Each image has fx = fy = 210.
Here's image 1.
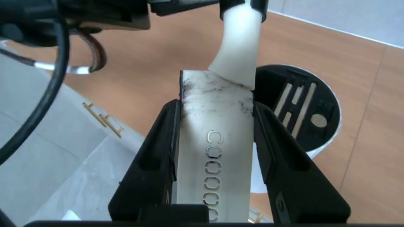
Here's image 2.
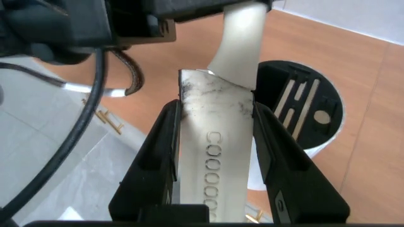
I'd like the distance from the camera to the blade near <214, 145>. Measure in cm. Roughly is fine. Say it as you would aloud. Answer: thirteen centimetres
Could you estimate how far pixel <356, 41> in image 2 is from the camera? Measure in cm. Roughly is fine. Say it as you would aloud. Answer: sixty-three centimetres
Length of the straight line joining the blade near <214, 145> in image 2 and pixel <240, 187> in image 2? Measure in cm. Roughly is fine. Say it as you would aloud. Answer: three centimetres
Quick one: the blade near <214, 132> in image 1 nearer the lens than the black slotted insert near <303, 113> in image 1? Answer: yes
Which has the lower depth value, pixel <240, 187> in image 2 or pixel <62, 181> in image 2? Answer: pixel <240, 187> in image 2
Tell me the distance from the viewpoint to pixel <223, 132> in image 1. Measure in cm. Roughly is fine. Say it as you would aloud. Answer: twelve centimetres
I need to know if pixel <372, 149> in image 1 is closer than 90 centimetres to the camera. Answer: yes
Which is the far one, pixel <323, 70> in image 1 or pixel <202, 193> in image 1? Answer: pixel <323, 70> in image 1
